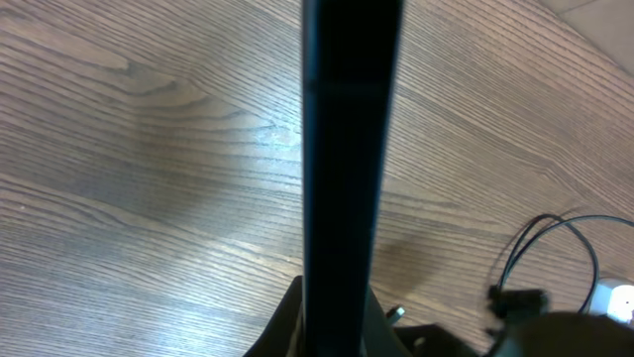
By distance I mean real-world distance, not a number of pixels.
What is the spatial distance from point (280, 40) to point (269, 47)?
1.2 cm

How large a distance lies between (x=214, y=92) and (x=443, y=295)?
357mm

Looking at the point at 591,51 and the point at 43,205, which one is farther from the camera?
the point at 591,51

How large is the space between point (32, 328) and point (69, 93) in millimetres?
209

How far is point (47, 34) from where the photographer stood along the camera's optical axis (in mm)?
250

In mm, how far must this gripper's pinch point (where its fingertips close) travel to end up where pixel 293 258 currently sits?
250

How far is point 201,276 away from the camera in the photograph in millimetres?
316

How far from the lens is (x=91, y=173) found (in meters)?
0.28

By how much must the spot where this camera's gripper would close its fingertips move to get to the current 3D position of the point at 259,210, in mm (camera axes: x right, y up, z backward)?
(-58, 2, -226)

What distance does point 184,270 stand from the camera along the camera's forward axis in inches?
12.21

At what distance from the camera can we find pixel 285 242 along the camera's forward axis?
334 millimetres

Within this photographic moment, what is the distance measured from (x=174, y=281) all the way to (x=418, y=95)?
0.31 meters

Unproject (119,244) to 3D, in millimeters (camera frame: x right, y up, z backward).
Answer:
(-180, -59, -290)

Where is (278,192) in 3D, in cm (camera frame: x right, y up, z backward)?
(-3.9, -1.4, -32.4)

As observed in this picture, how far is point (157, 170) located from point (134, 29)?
119 millimetres

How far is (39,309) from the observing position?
28.1 centimetres

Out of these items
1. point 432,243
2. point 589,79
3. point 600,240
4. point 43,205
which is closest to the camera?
point 43,205

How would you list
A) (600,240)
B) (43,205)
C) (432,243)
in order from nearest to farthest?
(43,205) < (432,243) < (600,240)

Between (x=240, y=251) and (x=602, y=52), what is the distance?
0.52 meters

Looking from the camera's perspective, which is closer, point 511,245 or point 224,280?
point 224,280

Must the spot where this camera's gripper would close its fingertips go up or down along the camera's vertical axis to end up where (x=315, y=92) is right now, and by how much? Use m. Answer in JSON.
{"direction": "up", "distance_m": 0.045}

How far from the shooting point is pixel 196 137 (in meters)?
0.29

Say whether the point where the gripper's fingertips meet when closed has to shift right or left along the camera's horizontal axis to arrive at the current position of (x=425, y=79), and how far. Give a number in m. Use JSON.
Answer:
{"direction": "right", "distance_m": 0.118}

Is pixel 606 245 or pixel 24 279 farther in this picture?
pixel 606 245

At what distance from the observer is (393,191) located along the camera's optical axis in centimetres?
36.1

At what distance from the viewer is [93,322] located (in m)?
0.29

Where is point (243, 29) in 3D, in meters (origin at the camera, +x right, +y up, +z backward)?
(-0.067, 0.135, -0.290)
